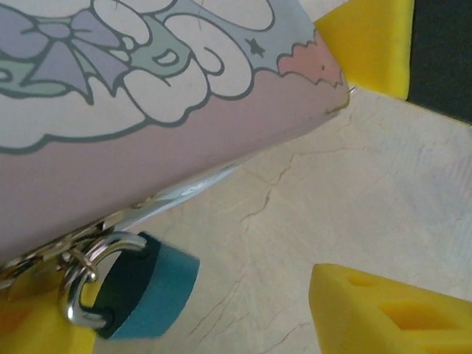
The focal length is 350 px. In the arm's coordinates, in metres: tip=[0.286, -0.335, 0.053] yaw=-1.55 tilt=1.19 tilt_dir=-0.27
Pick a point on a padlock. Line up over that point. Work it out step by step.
Padlock: at (149, 288)
Where the gripper would land: (205, 283)
Gap right in the image ≈ -0.016 m
Gap up in the image ≈ -0.005 m
Image right, in the arm's axes = (cos(yaw), sin(yaw)) = (cos(-1.55), sin(-1.55)) = (0.021, -1.000)
Image up, in the arm's axes = (-sin(yaw), cos(yaw)) = (1.000, 0.021)
Move = gap right × image right + gap up × image up = -0.016 × (0.021, -1.000) + (-0.005) × (1.000, 0.021) = (-0.005, 0.016) m
Target = tip + move = (0.286, -0.335) + (-0.005, 0.016) = (0.281, -0.319) m
Distance to move = √((-0.005)² + 0.016²) = 0.017 m
Already lined up (within 0.02 m)? 0.017 < 0.02, so yes
